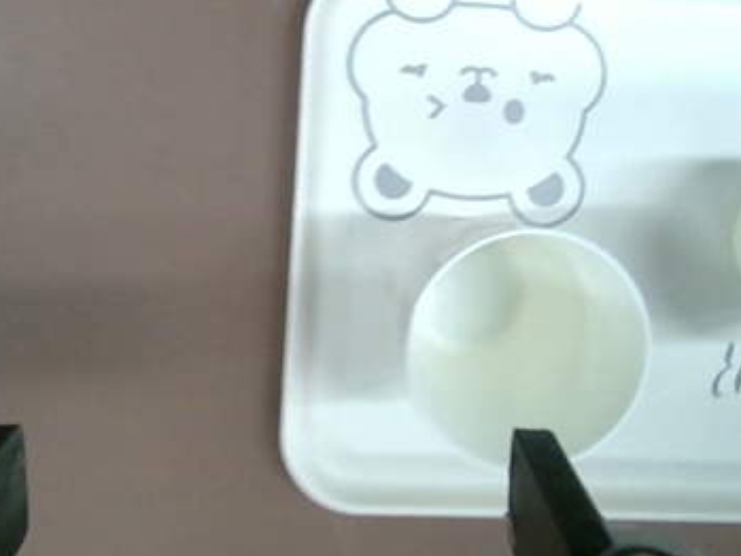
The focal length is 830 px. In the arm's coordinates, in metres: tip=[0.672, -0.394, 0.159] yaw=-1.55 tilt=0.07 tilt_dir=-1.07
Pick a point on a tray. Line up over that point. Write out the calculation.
Tray: at (334, 281)
Going straight down, the gripper lands at: (266, 296)
Error right in the picture ≈ 0.027 m
Error up in the picture ≈ 0.005 m
Picture right, in the arm's axes = (cos(yaw), sin(yaw)) = (cos(-1.55), sin(-1.55)) = (0.021, -1.000)
Picture up, in the arm's axes = (-sin(yaw), cos(yaw)) = (1.000, 0.021)
Move = error right * picture right + error up * picture up = 0.027 * (0.021, -1.000) + 0.005 * (1.000, 0.021) = (0.006, -0.027) m
New position = tip + move = (0.672, -0.394) + (0.006, -0.027) = (0.678, -0.421) m
Length of the move = sqrt(0.006^2 + (-0.027)^2) = 0.028 m
Lined up before the move (within 0.02 m)? 0.028 >= 0.02, so no
